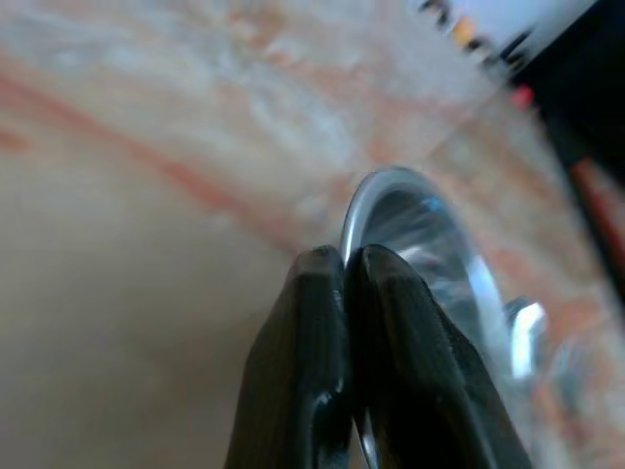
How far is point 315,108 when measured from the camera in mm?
259

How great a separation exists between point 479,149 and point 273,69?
24.0cm

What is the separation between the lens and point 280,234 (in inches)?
7.02

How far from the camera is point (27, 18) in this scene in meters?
0.169

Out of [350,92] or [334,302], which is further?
[350,92]

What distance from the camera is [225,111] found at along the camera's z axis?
20.6cm

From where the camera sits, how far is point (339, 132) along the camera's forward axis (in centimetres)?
25.9

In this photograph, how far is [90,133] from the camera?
154mm

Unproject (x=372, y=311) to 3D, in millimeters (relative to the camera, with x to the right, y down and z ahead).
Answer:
(10, 14, 72)

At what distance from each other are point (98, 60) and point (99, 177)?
0.070m

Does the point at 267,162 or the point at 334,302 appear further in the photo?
the point at 267,162

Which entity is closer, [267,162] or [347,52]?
[267,162]

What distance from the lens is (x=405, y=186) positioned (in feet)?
0.489

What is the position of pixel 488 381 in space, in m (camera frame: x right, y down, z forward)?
(0.027, 0.023, 0.062)

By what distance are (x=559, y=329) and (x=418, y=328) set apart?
26.9 centimetres

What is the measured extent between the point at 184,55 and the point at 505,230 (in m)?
0.268

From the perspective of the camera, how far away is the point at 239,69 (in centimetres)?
23.6

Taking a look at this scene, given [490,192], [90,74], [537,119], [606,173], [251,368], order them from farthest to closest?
1. [606,173]
2. [537,119]
3. [490,192]
4. [90,74]
5. [251,368]

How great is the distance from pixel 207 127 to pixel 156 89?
29 mm

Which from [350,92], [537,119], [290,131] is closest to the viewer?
[290,131]

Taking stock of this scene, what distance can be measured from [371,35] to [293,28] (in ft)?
0.433

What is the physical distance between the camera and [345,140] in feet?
0.843

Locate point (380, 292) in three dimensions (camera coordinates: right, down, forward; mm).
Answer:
(11, 11, 71)
